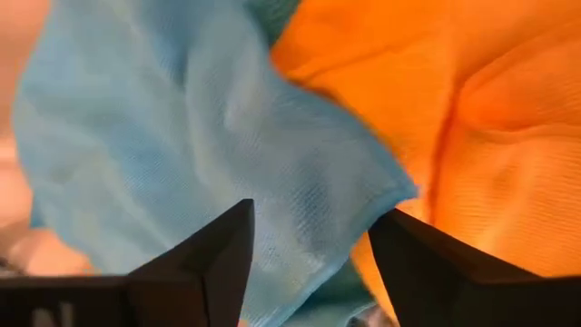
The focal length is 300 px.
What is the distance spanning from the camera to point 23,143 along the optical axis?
27.3cm

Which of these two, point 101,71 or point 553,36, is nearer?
point 553,36

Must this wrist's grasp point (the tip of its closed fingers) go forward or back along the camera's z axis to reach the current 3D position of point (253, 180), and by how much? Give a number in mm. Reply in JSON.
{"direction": "forward", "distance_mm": 39}

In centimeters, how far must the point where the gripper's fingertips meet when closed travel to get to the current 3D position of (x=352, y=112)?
4.3

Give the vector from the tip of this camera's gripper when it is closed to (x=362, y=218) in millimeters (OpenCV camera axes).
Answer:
(17, 3, 2)

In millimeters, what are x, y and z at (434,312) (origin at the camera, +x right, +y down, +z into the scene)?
(34, 35, 68)

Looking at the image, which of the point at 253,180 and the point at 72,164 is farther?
the point at 72,164

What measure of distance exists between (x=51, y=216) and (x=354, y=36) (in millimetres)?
383

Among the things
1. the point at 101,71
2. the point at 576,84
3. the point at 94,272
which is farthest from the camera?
the point at 94,272

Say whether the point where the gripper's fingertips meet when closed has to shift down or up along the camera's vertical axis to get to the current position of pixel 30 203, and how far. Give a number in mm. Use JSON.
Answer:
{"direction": "down", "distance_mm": 34}

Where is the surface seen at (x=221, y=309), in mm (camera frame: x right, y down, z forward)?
(-15, 33, 66)

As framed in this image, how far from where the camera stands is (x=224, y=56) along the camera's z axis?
0.14 metres

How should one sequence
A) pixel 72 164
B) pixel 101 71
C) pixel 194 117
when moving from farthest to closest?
pixel 72 164, pixel 101 71, pixel 194 117

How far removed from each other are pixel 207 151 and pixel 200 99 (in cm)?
2.9

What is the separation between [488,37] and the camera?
9.9 cm

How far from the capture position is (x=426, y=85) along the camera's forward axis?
4.16 inches

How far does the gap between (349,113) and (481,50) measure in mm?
50

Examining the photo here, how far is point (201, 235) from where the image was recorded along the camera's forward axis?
0.238ft

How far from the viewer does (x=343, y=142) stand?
11.6 cm

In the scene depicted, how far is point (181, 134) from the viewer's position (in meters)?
0.19

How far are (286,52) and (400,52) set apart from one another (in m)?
0.05

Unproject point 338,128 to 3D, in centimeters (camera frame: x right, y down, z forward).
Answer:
(2.0, -1.3, 11.8)

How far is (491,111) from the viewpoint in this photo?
0.10 m

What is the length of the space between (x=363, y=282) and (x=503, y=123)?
10.1 centimetres

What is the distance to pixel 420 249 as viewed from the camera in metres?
0.07

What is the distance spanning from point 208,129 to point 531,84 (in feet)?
0.46

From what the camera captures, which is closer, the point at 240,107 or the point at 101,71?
the point at 240,107
